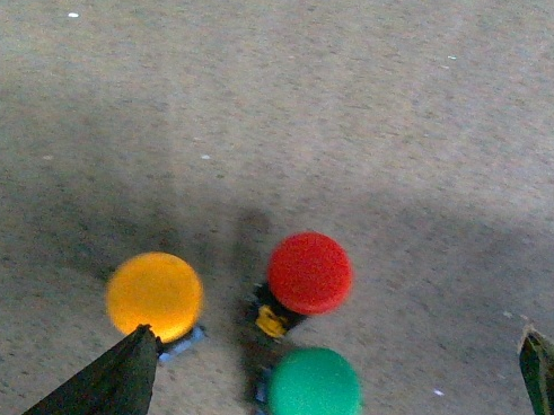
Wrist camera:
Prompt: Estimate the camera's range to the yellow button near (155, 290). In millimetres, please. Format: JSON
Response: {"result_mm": 178}

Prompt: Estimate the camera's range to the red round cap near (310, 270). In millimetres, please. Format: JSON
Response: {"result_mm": 189}

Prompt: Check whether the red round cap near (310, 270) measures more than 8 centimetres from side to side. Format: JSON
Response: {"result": false}

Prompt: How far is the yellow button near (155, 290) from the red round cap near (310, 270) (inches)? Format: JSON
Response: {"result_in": 2.5}

